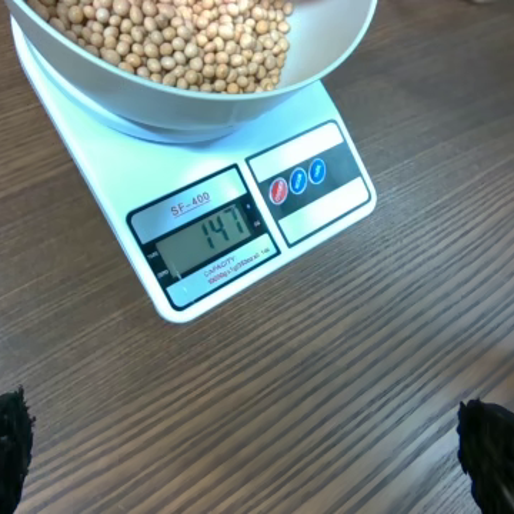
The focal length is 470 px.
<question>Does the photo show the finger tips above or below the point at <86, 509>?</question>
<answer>The finger tips appear above the point at <86, 509> in the photo.</answer>
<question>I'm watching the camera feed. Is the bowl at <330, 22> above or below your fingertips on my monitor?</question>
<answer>In the camera image, the bowl at <330, 22> is above the fingertips.</answer>
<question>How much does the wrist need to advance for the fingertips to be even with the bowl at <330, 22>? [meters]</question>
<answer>Roughly 0.181m.</answer>
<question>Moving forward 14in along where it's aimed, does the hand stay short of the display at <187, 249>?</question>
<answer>no</answer>
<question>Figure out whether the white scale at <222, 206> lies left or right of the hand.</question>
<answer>Left!</answer>
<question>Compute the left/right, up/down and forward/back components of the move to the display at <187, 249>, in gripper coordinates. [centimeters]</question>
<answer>Shift 3.5cm left, 2.9cm down and 14.6cm forward.</answer>
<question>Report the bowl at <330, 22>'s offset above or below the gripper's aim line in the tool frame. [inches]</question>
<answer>It's 3.0in up.</answer>
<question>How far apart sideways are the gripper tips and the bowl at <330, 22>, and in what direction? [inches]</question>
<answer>Estimate: 1.4in right.</answer>
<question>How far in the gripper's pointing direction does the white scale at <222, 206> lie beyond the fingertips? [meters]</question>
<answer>Looks like 0.164m.</answer>
